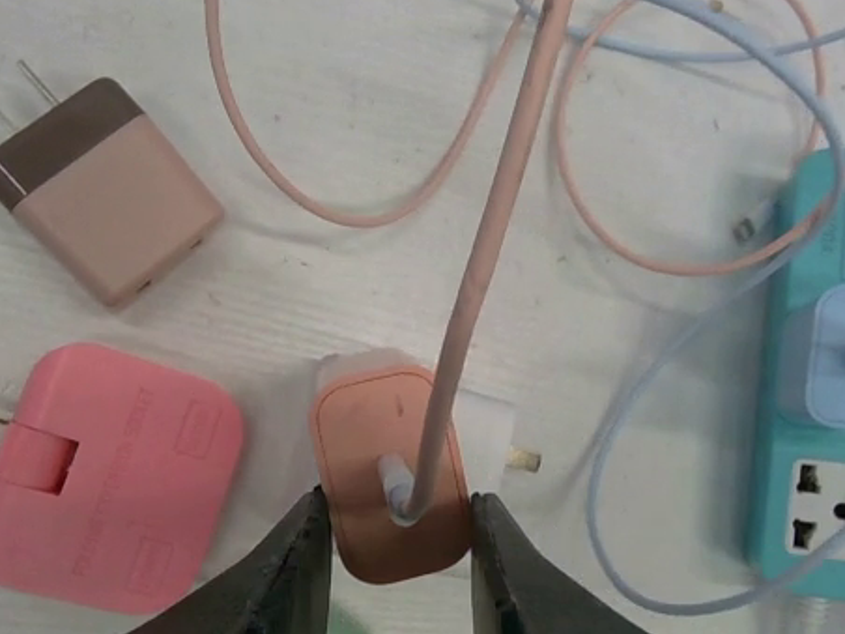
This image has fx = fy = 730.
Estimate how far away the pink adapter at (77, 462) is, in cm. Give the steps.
True size ~ 6.4 cm
Edge pixels: (36, 594), (113, 350)
Size in pixels = sqrt((113 - 36)**2 + (594 - 350)**2) = 256 px
Distance = focal length * true size / size in pixels = 730 * 6.4 / 256 = 18.2 cm
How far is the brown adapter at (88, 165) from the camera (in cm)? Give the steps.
True size ~ 4.0 cm
Edge pixels: (24, 225), (145, 114)
Size in pixels = sqrt((145 - 24)**2 + (225 - 114)**2) = 164 px
Distance = focal length * true size / size in pixels = 730 * 4.0 / 164 = 17.8 cm
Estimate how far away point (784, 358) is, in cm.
23.0
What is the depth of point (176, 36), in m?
0.208
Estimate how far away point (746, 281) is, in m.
0.282
